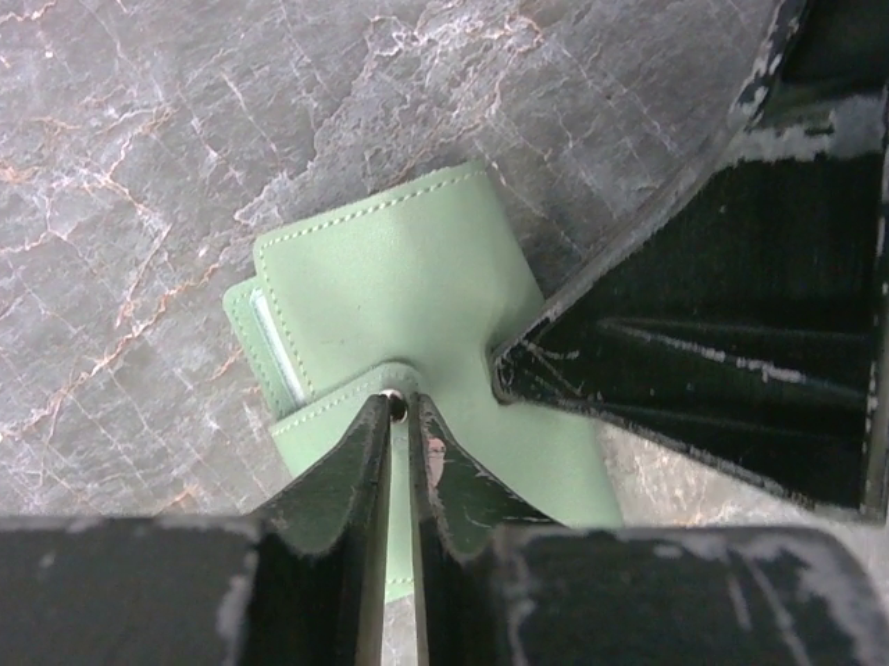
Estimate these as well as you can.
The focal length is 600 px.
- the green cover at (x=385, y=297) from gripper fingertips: 1 inch.
